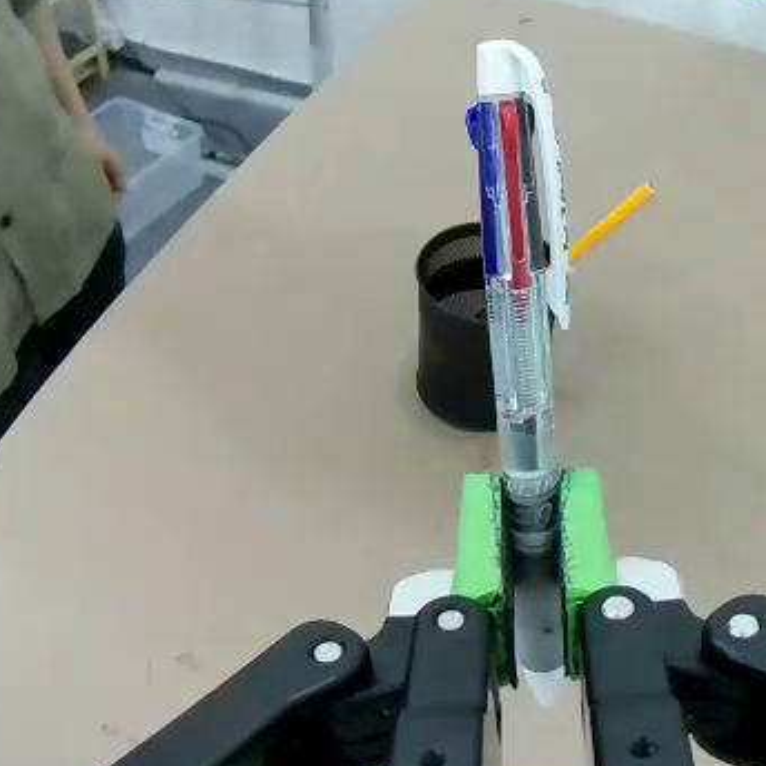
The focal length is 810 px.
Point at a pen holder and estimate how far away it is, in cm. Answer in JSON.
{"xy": [453, 344], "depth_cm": 43.9}
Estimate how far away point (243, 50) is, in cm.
232.7
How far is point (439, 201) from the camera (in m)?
0.630
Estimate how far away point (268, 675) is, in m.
0.091
